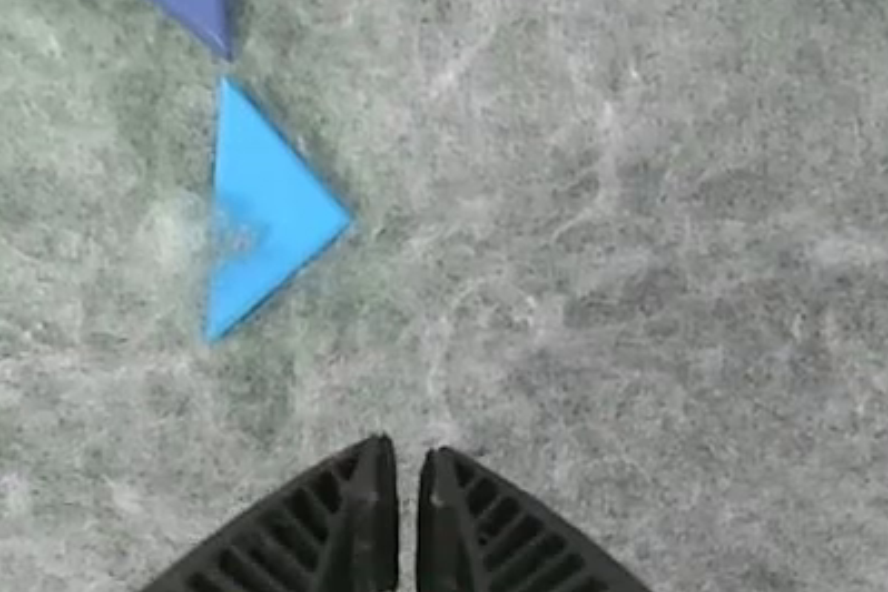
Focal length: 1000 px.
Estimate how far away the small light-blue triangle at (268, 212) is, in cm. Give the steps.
Real span ≈ 2.4 cm
Endpoints: (216, 209), (349, 217)
Apparent span = √((349 - 216)² + (217 - 209)²) = 133 px
Depth = focal length × real span / apparent span = 1000 × 2.4 / 133 = 18.0 cm
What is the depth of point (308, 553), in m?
0.115
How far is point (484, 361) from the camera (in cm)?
19.3
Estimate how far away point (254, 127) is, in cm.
18.1
